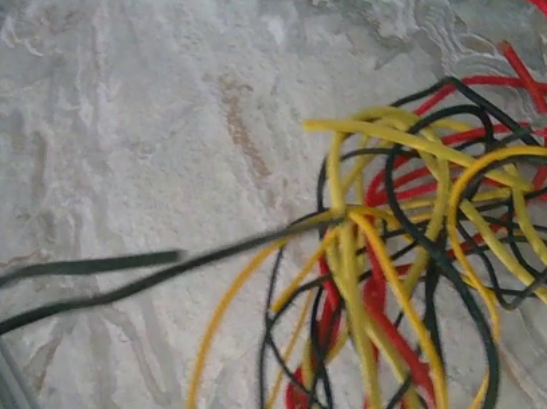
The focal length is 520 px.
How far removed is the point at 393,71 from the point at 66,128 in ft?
0.817

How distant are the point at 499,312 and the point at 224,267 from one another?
0.128m

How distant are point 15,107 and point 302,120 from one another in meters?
0.292

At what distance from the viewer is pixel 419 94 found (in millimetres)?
202

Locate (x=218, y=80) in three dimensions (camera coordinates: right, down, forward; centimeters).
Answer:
(-2.8, -6.4, 28.5)

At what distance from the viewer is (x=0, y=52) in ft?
1.577

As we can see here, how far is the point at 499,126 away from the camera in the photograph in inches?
6.62

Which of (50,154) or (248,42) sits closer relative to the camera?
(248,42)

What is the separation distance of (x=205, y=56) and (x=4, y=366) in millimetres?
238

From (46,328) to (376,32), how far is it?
25.8 centimetres

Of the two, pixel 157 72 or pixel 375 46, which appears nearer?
pixel 375 46

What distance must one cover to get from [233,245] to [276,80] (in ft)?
0.267

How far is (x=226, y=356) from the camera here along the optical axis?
0.231 meters

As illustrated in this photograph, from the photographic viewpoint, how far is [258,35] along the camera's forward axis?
274 millimetres

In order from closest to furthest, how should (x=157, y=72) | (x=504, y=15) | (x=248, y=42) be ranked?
(x=504, y=15), (x=248, y=42), (x=157, y=72)

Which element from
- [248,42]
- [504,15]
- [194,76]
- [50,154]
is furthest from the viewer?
[50,154]

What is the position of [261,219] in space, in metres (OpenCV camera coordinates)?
(-0.005, 0.007, 0.239)

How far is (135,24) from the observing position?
1.156ft

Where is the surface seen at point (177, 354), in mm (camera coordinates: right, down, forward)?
(-46, 72, 251)

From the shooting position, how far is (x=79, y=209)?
339 mm

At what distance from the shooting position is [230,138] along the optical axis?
0.877ft

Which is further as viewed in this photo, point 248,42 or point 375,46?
point 248,42

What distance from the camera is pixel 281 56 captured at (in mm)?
259
